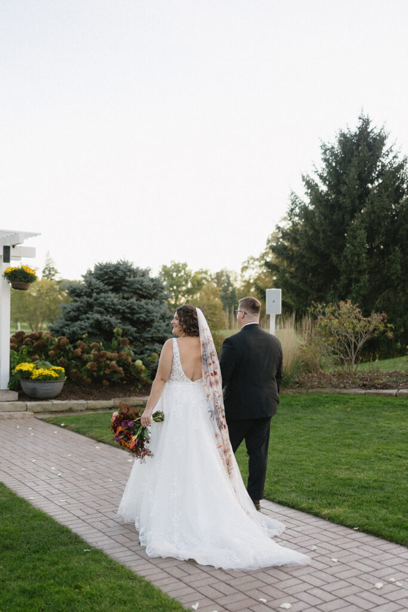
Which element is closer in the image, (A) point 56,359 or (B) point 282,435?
(B) point 282,435

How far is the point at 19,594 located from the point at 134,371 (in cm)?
886

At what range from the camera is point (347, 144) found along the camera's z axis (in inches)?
953

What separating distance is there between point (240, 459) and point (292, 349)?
21.4ft

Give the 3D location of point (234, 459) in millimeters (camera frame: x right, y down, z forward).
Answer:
(256, 1290, 4684)

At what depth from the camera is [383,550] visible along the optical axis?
4.34 metres

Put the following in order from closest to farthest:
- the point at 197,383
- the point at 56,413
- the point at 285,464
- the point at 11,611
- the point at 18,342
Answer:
the point at 11,611 → the point at 197,383 → the point at 285,464 → the point at 56,413 → the point at 18,342

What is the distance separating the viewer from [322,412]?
10492 mm

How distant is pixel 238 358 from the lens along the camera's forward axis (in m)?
4.89

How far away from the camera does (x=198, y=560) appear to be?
13.1 ft

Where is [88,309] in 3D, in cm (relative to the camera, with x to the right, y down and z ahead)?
(-277, 8, 1338)

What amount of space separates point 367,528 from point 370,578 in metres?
1.00

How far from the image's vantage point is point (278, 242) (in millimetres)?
26656

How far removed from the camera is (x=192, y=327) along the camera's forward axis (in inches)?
182

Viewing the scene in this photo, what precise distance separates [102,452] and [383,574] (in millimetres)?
4733

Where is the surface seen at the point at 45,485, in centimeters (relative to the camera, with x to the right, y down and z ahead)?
(-176, 198, 615)

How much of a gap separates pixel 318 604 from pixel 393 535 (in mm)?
1478

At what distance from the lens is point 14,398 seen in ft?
36.6

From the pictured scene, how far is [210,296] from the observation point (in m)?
57.5

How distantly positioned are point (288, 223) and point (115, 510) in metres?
36.7

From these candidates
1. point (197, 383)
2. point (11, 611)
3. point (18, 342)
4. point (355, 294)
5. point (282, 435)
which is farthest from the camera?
point (355, 294)

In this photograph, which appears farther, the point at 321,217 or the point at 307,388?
the point at 321,217

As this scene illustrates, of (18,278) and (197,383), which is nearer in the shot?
(197,383)
